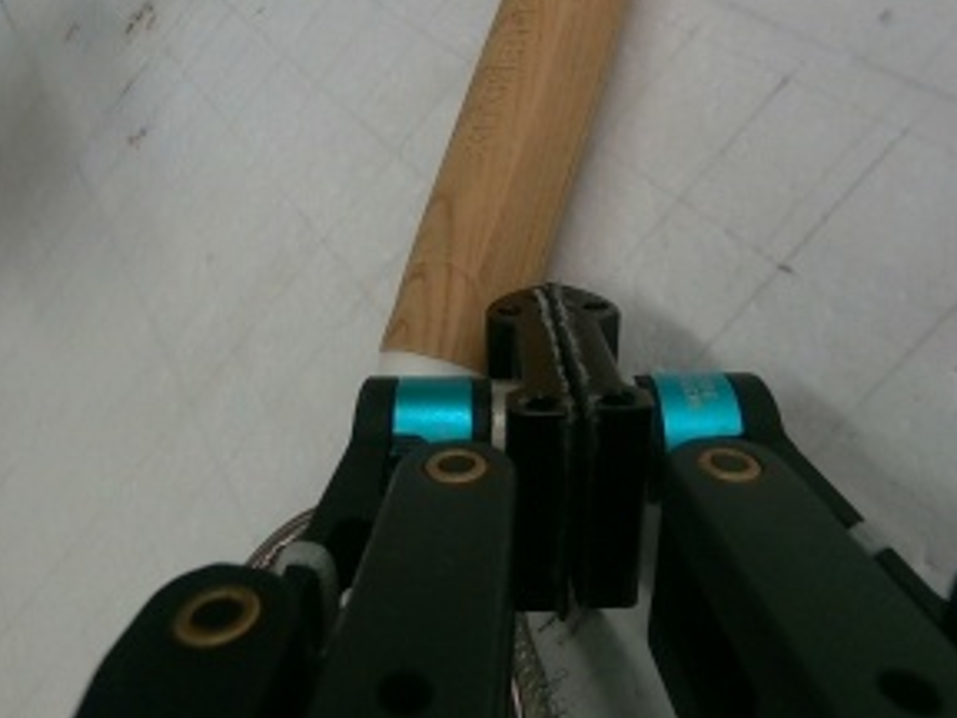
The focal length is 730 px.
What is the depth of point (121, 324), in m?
0.18
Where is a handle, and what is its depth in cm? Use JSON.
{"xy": [516, 124], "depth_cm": 11.5}
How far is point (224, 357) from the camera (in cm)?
15.7
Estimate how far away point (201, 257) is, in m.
0.17
